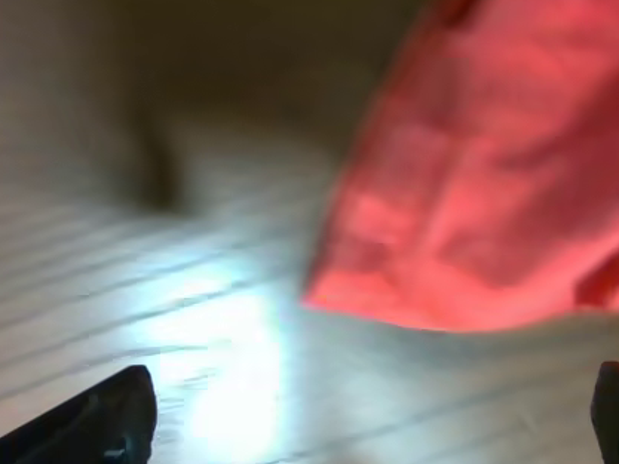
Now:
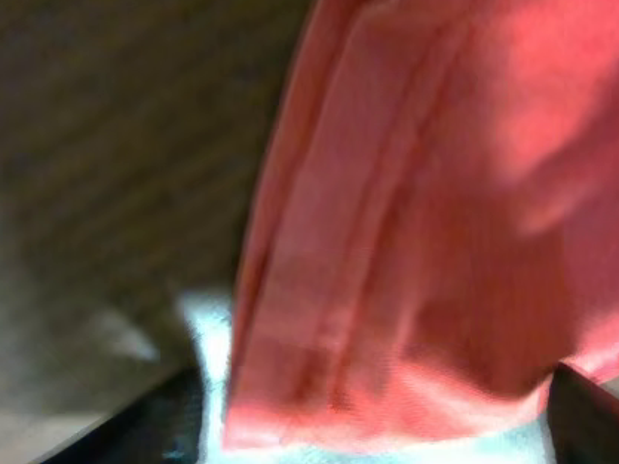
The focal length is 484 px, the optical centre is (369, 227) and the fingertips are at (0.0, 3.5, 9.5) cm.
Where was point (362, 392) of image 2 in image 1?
[403, 279]
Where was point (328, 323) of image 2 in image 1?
[392, 228]
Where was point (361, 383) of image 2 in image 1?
[403, 272]
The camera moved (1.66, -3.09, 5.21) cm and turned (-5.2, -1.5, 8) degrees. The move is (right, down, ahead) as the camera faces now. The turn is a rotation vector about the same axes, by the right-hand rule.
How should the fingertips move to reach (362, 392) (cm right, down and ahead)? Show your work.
Match in image 1: (403, 279)
Lens distortion: small
Without the rotation = (403, 279) rotated by (5.2, 1.5, -8) degrees = (419, 229)
Disparity in y = 229 - 392 = -163 px
Pixels from centre = 229 - 227 = 2 px
Depth = (focal length * move down - pixels from centre * move ahead) / disparity = (484 * (-3.09) - 2 * 5.21) / (-163) = (-1495.56 - 10.42) / (-163) = -1505.98 / (-163) = 9.2 cm
Right of the camera = (x - centre x) * depth / focal length = (362 - 369) * 9.2 / 484 = -0.1 cm
Down from the camera = (y - centre y) * depth / focal length = (392 - 227) * 9.2 / 484 = 3.1 cm
Offset = (right, down, depth) - fingertips = (-0.1, 3.1, 9.2) - (0.0, 3.5, 9.5) = (-0.1, -0.4, -0.3) cm
Would closing now pinch that exact spot? yes
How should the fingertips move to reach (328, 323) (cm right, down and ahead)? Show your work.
Match in image 1: (392, 228)
Lens distortion: small
Without the rotation = (392, 228) rotated by (5.2, 1.5, -8) degrees = (402, 180)
Disparity in y = 180 - 323 = -143 px
Pixels from centre = 180 - 227 = -47 px
Depth = (focal length * move down - pixels from centre * move ahead) / disparity = (484 * (-3.09) - (-47) * 5.21) / (-143) = (-1495.56 - (-244.87)) / (-143) = -1250.69 / (-143) = 8.7 cm
Right of the camera = (x - centre x) * depth / focal length = (328 - 369) * 8.7 / 484 = -0.7 cm
Down from the camera = (y - centre y) * depth / focal length = (323 - 227) * 8.7 / 484 = 1.7 cm
Offset = (right, down, depth) - fingertips = (-0.7, 1.7, 8.7) - (0.0, 3.5, 9.5) = (-0.7, -1.8, -0.8) cm
Would closing now pinch that exact spot? no
